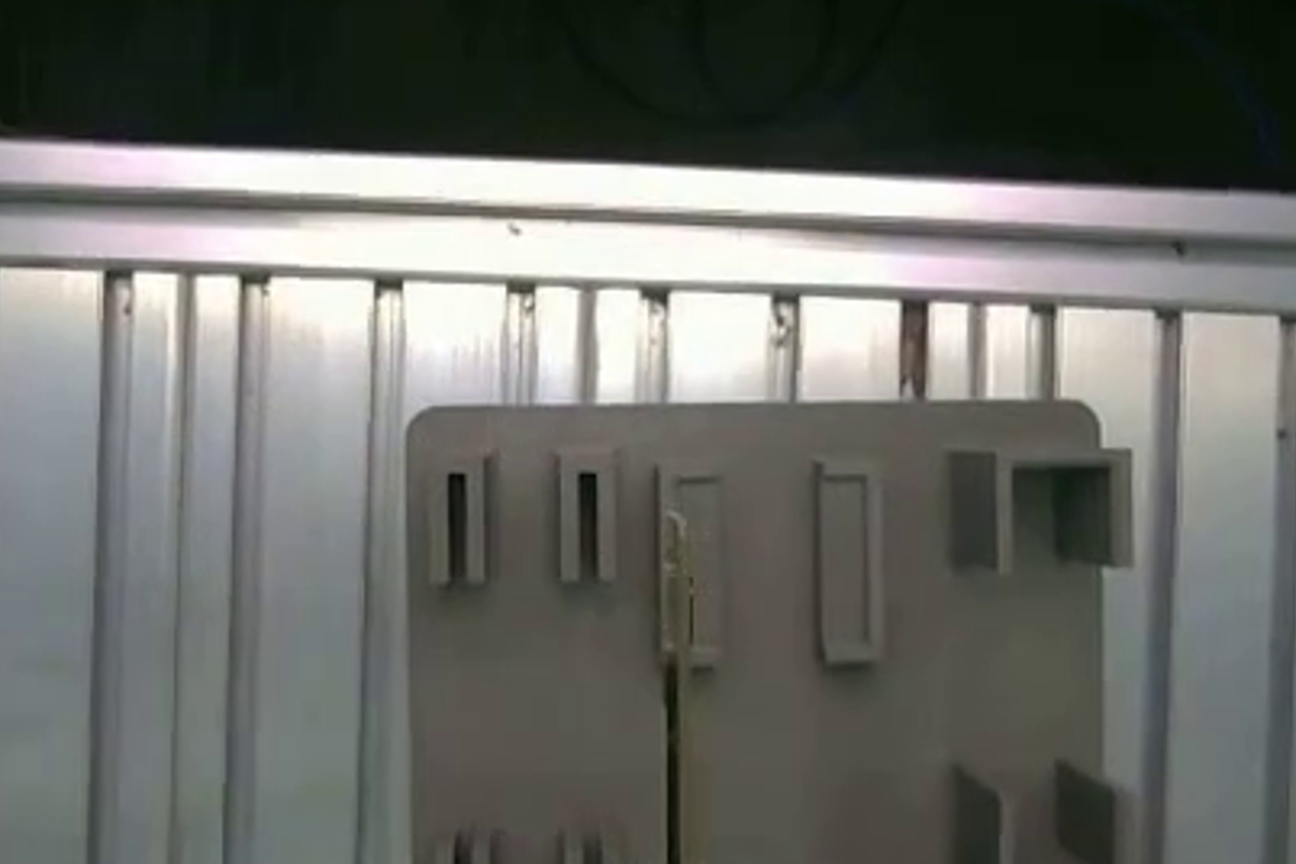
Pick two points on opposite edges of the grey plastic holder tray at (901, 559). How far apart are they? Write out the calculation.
Real size ~ 20.5 cm
Edge pixels: (413, 724), (1100, 713)
Size in the image = sqrt((1100 - 413)**2 + (724 - 713)**2) = 687 px
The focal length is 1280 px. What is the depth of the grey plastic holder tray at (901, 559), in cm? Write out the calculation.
Distance from the camera = focal length * real size / size in the image = 1280 * 20.5 / 687 = 38.2 cm
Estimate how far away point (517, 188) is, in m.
0.383
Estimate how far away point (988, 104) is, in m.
1.236
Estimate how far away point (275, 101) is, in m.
1.205
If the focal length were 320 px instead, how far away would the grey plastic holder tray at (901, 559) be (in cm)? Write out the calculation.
Distance from the camera = focal length * real size / size in the image = 320 * 20.5 / 687 = 9.5 cm
